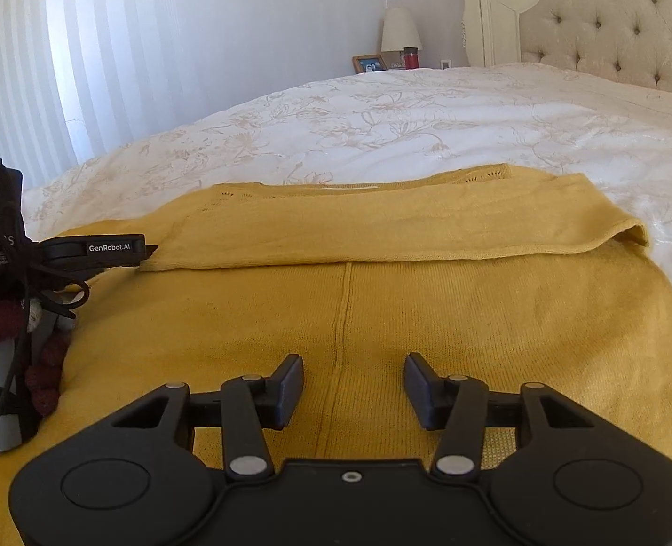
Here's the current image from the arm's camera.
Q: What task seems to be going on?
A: Someone seems to be folding a piece of clothing on a bed.
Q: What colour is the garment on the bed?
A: Mustard yellow
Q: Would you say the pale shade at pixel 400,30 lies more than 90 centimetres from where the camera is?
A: Yes
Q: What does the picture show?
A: A partly folded yellow knit garment lies on a bed with white patterned bedding, with black gripper jaws in the foreground, another gripper device at the left, and a lamp and tufted headboard behind.
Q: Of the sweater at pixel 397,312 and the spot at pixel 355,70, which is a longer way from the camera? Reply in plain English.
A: The spot at pixel 355,70 sits farther back.
